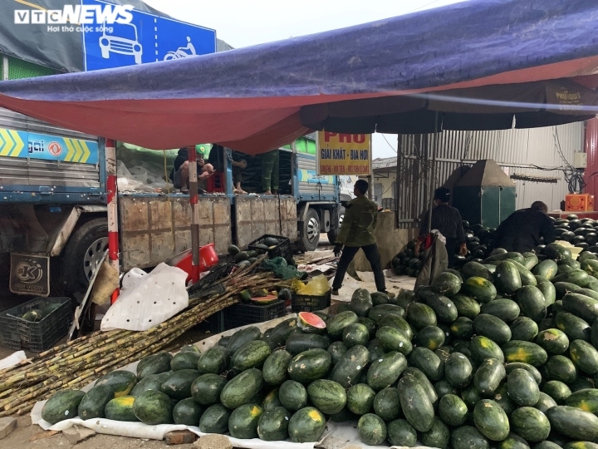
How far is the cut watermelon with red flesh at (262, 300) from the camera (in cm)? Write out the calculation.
Opposite edges: (251, 301), (277, 297)
Physical span ~ 32.2 cm
Span in the image = sqrt((277 - 251)**2 + (301 - 297)**2) = 26 px
Focal length ~ 420 px
Depth = focal length * physical span / span in the image = 420 * 32.2 / 26 = 520.2 cm
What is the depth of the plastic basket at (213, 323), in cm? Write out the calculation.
Opposite edges: (199, 325), (225, 325)
Physical span ~ 32.2 cm
Span in the image = 225 - 199 = 26 px
Depth = focal length * physical span / span in the image = 420 * 32.2 / 26 = 520.2 cm
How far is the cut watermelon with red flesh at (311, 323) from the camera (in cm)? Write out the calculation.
Opposite edges: (297, 320), (326, 325)
Physical span ~ 23.0 cm
Span in the image = sqrt((326 - 297)**2 + (325 - 320)**2) = 29 px
Depth = focal length * physical span / span in the image = 420 * 23.0 / 29 = 333.1 cm
